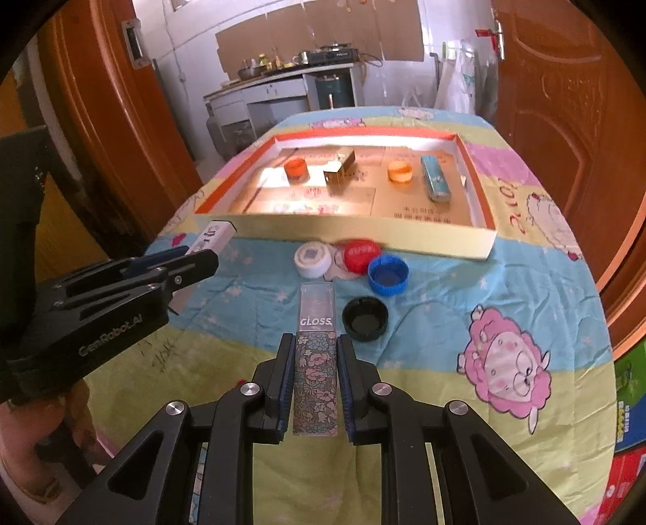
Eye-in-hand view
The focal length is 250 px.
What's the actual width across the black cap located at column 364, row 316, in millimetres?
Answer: About 30 mm, judging by the image.
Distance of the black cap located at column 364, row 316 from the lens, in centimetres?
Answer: Around 16.5 cm.
